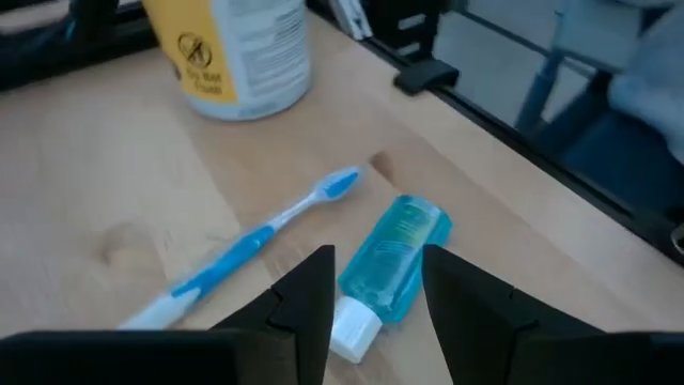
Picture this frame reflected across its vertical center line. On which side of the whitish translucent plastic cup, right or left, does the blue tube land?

Left.

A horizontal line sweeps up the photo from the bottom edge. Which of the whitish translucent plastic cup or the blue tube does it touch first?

The blue tube.

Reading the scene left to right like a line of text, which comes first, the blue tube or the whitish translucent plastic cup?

The whitish translucent plastic cup.

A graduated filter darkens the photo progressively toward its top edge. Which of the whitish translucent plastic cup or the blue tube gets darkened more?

The whitish translucent plastic cup.

